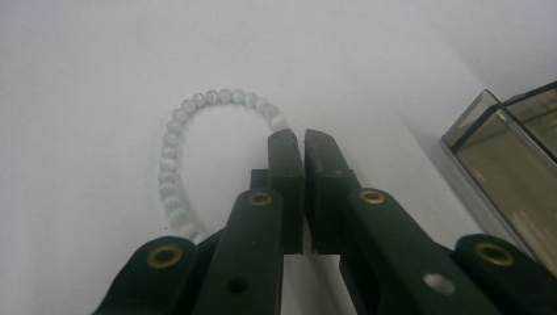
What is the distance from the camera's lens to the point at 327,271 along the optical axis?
0.094 meters

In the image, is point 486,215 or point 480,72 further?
point 480,72

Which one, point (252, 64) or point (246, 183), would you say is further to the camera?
point (252, 64)

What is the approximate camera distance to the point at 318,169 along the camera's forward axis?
3.13 inches

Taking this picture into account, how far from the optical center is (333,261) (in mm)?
95

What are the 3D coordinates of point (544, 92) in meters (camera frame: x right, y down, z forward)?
(0.087, -0.021, 0.092)

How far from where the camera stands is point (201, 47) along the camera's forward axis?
14.2 cm

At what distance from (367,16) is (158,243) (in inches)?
6.08

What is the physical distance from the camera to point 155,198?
104mm

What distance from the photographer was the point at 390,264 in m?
0.052

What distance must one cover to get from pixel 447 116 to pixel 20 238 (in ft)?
0.561

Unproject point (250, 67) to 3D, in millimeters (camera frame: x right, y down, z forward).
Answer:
(-13, -43, 136)

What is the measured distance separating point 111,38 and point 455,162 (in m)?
0.171

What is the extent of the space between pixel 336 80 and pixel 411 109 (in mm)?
36

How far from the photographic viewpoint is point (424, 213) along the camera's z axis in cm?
10.3

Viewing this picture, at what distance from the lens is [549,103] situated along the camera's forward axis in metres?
0.107

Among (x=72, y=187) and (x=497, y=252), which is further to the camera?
(x=72, y=187)
